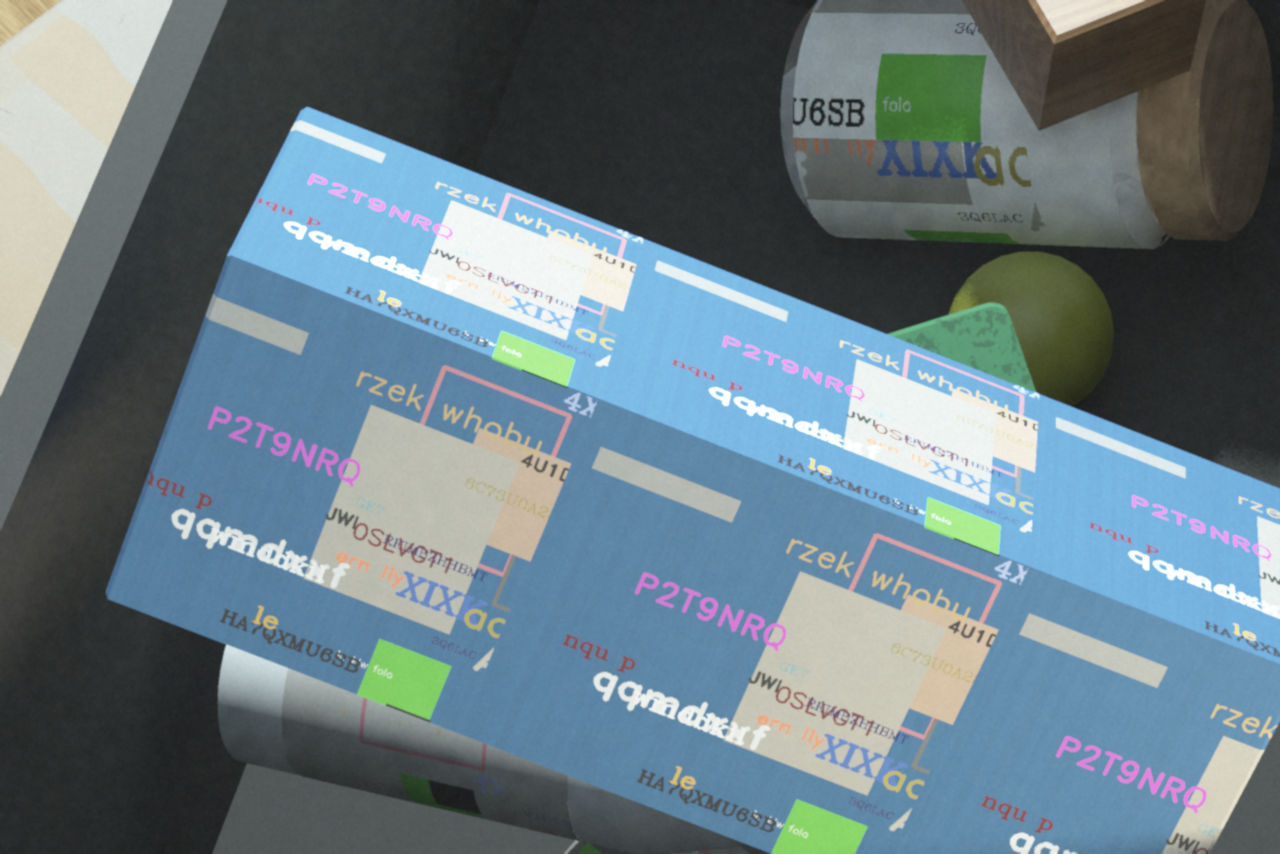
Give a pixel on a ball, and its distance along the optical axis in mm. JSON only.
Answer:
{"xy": [1048, 319], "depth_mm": 959}

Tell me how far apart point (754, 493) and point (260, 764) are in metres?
0.215

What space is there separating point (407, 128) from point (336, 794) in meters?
0.156

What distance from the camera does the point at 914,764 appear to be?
70.6 centimetres

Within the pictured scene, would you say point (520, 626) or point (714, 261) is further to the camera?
point (714, 261)

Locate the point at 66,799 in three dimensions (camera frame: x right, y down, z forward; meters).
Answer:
(-0.115, 0.075, 0.820)

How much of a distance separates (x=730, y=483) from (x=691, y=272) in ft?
0.209

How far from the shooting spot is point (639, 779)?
28.11 inches

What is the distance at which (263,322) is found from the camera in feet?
2.242

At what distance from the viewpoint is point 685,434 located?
2.243ft

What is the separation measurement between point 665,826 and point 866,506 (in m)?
0.162

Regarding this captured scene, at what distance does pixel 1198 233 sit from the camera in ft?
3.119

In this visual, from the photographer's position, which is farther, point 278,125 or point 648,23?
point 648,23

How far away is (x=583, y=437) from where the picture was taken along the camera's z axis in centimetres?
68.6

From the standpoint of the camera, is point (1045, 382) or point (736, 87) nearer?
point (1045, 382)

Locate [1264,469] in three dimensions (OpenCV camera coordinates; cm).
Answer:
(15.0, 1.0, 98.1)

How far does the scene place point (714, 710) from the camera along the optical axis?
2.317 feet

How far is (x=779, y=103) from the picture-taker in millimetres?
1037
